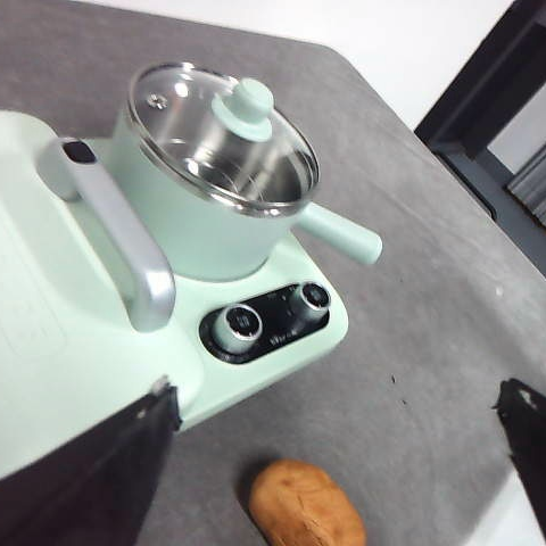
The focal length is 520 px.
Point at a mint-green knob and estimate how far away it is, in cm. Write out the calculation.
Location: (243, 110)
Edges: (230, 130), (270, 90)
Size in pixels = √((270 - 230)² + (130 - 90)²) = 57 px
Real size ≈ 4.4 cm
Distance from the camera = focal length · real size / size in pixels = 520 · 4.4 / 57 = 40.1 cm
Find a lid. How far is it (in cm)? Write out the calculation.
Location: (211, 127)
Edges: (129, 96), (318, 175)
Size in pixels = √((318 - 129)² + (175 - 96)²) = 205 px
Real size ≈ 15.3 cm
Distance from the camera = focal length · real size / size in pixels = 520 · 15.3 / 205 = 38.8 cm
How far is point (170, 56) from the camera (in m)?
0.708
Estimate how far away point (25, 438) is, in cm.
25.2
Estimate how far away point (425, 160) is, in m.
0.988
